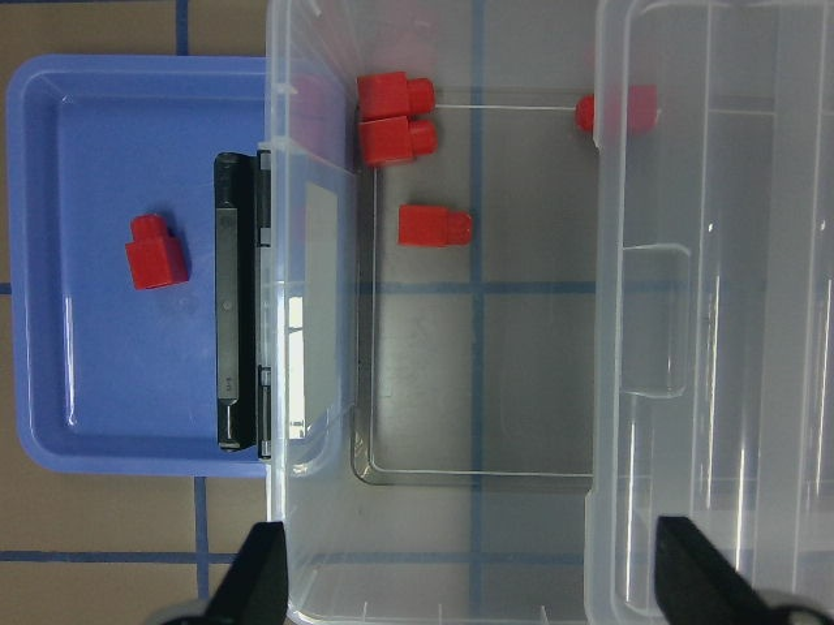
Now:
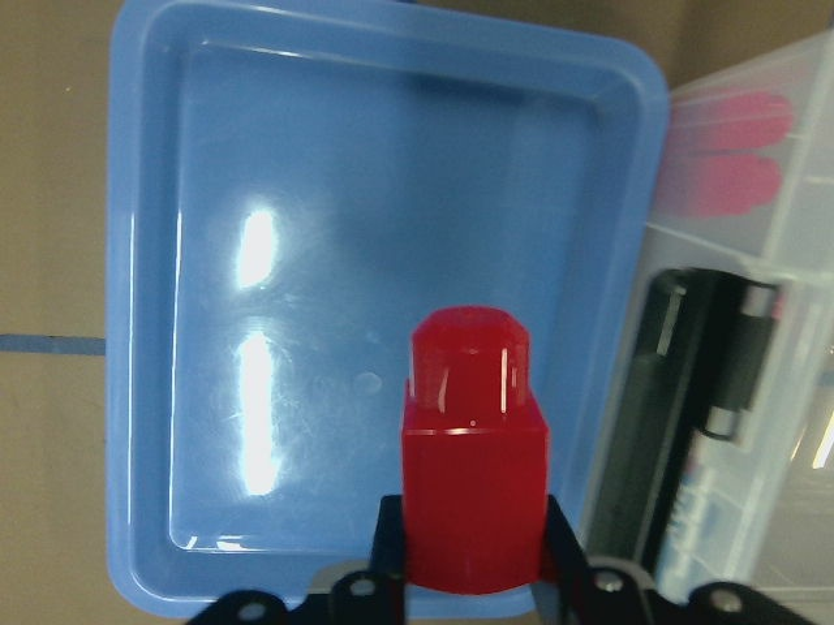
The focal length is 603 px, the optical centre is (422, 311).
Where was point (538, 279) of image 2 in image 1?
hidden
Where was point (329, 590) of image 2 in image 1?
on the gripper
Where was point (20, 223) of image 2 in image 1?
out of view
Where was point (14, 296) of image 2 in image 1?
out of view
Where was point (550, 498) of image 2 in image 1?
on the gripper
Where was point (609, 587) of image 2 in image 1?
on the gripper
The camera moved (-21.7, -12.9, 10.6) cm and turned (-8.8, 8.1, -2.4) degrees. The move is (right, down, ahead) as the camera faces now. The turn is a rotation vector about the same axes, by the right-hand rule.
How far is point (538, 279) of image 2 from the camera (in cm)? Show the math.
Match in image 1: hidden, so can't triangulate
Depth by eye ≈ 35.0 cm
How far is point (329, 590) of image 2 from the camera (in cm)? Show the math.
Match in image 1: it moves with the camera, so can't triangulate
Depth by eye ≈ 11.4 cm
